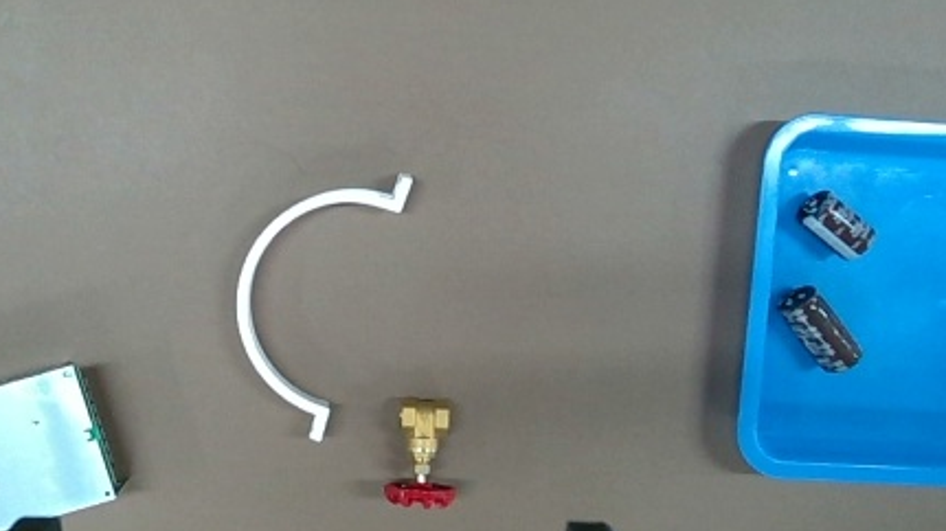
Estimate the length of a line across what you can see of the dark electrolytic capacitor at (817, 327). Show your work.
Actual size ≈ 6.7 cm
Edge pixels: (791, 292), (848, 367)
Size in pixels = √((848 - 791)² + (367 - 292)²) = 94 px
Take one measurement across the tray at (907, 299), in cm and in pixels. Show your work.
Actual size ≈ 25.7 cm
Edge pixels: (898, 481), (916, 123)
Size in pixels = √((916 - 898)² + (481 - 123)²) = 358 px
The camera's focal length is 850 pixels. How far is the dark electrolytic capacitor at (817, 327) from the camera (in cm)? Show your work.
Distance = focal length · actual size / size in pixels = 850 · 6.7 / 94 = 60.6 cm
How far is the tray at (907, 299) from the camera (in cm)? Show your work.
Distance = focal length · actual size / size in pixels = 850 · 25.7 / 358 = 61.0 cm
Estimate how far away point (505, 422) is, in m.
0.631
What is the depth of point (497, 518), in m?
0.636
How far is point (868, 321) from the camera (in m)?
0.637
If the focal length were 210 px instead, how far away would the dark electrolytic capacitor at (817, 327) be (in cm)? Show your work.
Distance = focal length · actual size / size in pixels = 210 · 6.7 / 94 = 15.0 cm
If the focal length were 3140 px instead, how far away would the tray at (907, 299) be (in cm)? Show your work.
Distance = focal length · actual size / size in pixels = 3140 · 25.7 / 358 = 225.4 cm
